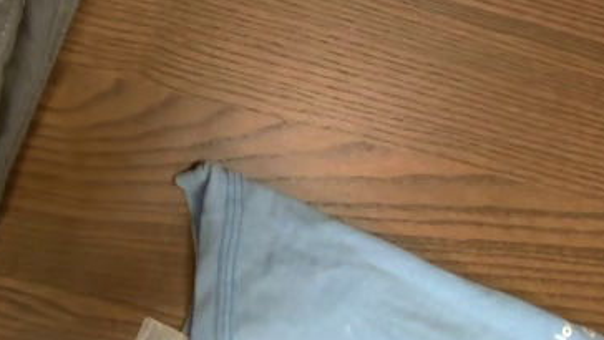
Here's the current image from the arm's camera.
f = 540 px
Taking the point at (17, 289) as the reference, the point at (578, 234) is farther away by 7.0 centimeters.
